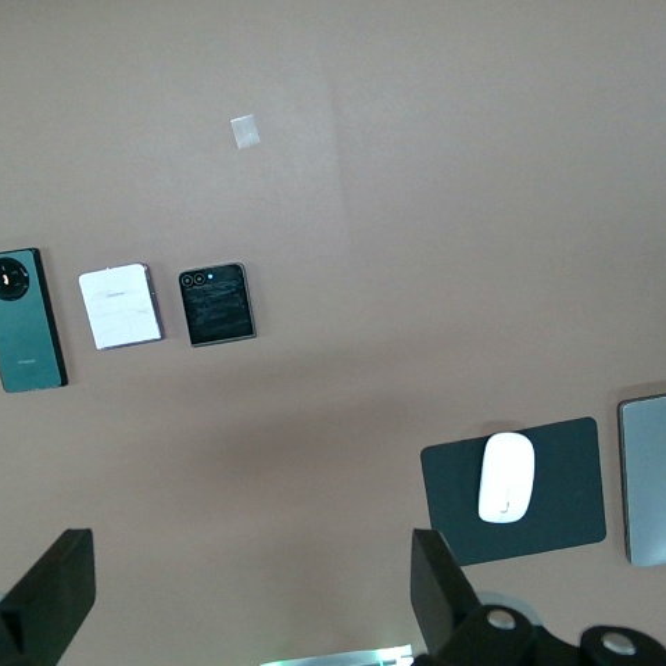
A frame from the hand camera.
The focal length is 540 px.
Query: Sideways adjustment for the small glossy black phone at (214,292)? Tell me briefly.
Result: From here, 7.0cm left.
Query: how far till the fingertips are even with the small glossy black phone at (214,292)
Tell me briefly.
Result: 43.4cm more.
